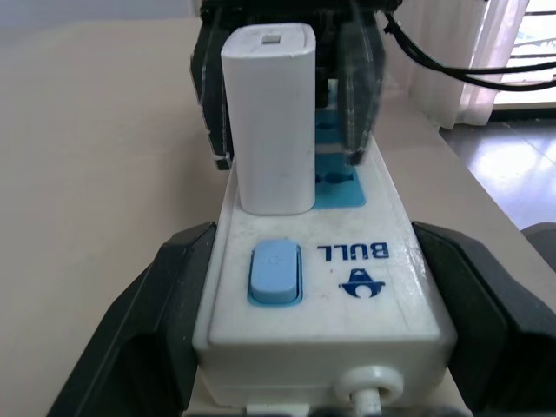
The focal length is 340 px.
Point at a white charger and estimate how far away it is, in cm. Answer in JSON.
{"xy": [267, 122], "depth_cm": 8.6}
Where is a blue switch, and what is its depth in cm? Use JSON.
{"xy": [274, 272], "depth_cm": 8.0}
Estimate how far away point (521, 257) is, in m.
0.133
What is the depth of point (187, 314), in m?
0.072
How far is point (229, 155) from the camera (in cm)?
11.3
